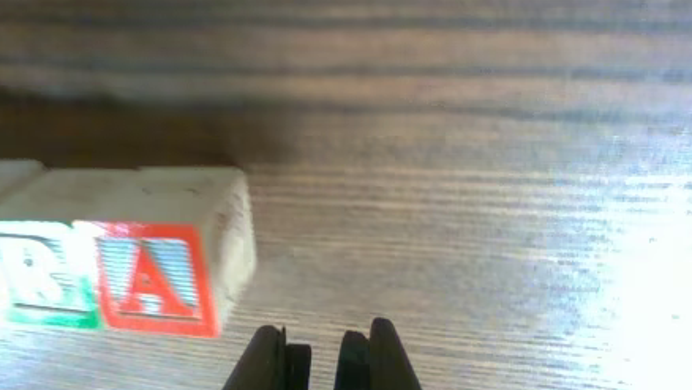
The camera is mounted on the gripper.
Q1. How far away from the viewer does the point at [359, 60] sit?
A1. It's 11.5 cm away.

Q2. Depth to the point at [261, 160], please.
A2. Maybe 13.0 cm.

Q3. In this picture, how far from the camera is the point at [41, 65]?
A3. It's about 12.6 cm away.

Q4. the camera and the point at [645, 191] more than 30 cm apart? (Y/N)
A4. N

